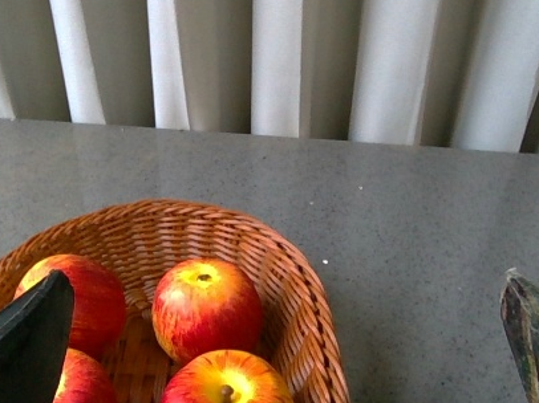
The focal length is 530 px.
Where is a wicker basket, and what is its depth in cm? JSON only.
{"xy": [138, 237], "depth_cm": 42.8}
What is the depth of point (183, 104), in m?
0.665
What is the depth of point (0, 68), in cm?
68.1
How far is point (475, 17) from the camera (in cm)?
59.9
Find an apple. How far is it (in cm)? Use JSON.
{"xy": [206, 304], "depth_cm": 32.4}
